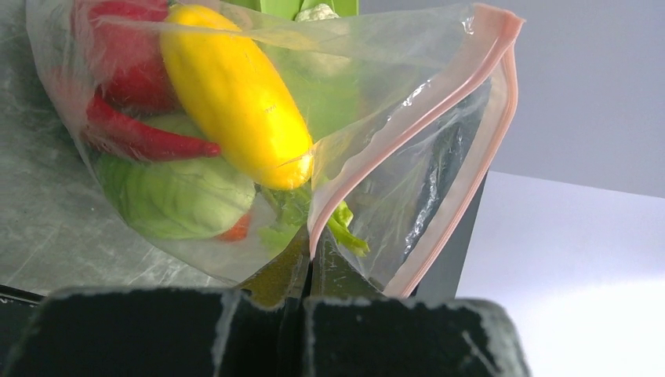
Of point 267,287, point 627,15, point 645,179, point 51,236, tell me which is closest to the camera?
point 267,287

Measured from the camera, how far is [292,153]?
0.566 feet

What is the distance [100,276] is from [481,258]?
87.0 cm

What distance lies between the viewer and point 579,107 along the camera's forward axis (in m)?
0.750

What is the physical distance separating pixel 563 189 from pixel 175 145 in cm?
106.0

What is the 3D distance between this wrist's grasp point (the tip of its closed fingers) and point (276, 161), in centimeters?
4.4

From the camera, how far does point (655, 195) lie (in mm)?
876

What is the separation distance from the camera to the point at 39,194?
27.5 cm

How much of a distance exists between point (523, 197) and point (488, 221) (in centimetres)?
12.7

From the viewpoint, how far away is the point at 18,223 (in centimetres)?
26.5

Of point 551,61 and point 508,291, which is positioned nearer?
point 551,61

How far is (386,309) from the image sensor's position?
0.033 metres

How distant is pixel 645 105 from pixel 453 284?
0.545 m

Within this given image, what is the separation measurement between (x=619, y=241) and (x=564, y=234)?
12.1 cm

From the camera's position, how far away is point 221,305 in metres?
0.033

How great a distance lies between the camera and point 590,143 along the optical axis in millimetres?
821

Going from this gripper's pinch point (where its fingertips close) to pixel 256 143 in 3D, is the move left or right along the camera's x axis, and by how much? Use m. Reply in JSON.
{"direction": "left", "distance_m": 0.031}

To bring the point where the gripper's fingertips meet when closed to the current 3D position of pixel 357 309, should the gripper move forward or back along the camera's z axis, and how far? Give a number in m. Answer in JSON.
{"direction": "back", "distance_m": 0.116}

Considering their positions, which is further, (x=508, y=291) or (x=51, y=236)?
(x=508, y=291)

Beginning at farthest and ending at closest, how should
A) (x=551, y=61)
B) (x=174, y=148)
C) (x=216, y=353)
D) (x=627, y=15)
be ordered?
(x=551, y=61) → (x=627, y=15) → (x=174, y=148) → (x=216, y=353)

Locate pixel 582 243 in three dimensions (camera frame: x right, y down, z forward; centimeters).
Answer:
(65.0, 13.6, 86.9)

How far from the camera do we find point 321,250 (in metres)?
0.108

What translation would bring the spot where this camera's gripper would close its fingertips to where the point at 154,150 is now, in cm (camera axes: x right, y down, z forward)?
(-9.9, -4.1, 5.1)

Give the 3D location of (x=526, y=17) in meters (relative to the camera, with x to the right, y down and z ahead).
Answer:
(0.366, -0.324, 0.628)

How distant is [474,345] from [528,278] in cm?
98.9

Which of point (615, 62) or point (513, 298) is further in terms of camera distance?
point (513, 298)

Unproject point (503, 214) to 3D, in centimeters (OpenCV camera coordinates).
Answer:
(48.9, 6.6, 96.1)
